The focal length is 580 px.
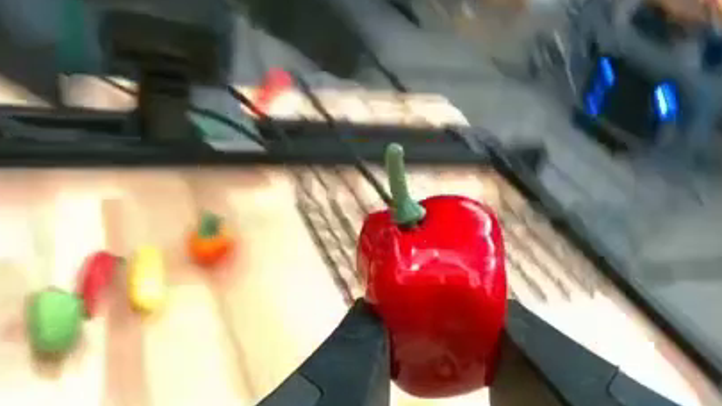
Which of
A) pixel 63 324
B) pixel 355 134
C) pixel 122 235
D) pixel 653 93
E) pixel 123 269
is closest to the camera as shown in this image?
pixel 63 324

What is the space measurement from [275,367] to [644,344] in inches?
12.10

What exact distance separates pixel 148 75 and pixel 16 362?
257 mm

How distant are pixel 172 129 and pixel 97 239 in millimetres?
129

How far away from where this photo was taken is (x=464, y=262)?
0.090m

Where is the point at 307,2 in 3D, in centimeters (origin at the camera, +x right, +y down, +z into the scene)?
(-1.1, -4.1, 12.2)

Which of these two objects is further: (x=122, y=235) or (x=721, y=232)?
(x=721, y=232)

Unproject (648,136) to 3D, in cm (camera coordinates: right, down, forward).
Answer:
(158.2, -36.8, 310.7)

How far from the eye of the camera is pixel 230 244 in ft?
1.402

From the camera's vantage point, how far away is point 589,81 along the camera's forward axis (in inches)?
129.74

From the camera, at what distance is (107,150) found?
50.1cm

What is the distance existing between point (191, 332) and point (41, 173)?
21.5 centimetres

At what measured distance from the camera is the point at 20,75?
93mm

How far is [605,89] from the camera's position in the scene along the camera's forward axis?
318.8 cm

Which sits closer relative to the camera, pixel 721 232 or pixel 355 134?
pixel 355 134

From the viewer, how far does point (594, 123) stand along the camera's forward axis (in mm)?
3278

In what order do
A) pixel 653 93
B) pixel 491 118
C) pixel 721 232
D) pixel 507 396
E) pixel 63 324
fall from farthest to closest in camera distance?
pixel 491 118 > pixel 653 93 > pixel 721 232 > pixel 63 324 > pixel 507 396

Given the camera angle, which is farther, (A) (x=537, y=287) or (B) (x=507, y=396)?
(A) (x=537, y=287)

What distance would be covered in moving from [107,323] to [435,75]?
11.357ft

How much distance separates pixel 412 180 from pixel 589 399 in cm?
54.9

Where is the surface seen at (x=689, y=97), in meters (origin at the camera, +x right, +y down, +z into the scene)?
(1.718, -0.556, 2.944)

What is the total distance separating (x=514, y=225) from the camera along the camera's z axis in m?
0.584

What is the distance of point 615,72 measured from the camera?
3.123 metres
